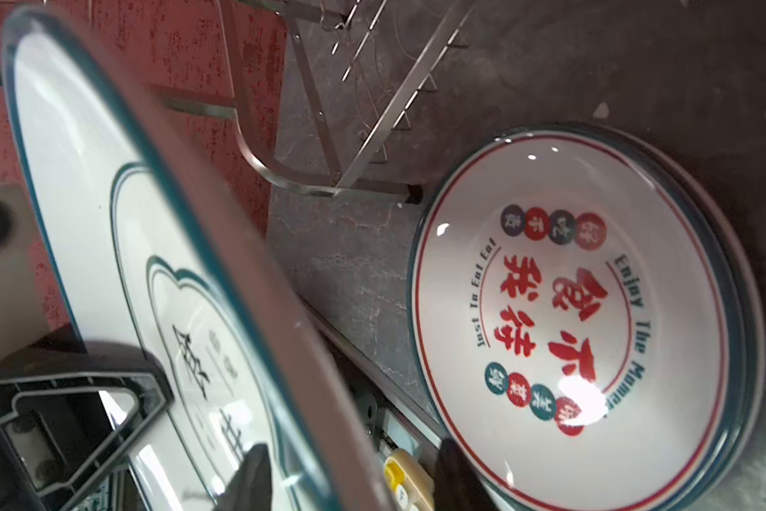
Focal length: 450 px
If the camera swivels sideways, in which direction, left or right, does the plate at (x=586, y=356) get centred before it is lost?
(A) right
(B) left
(A) right
If the left and right halves of the photo were swapped, would the plate at (x=586, y=356) end up in the right half?
(A) yes
(B) no
(B) no
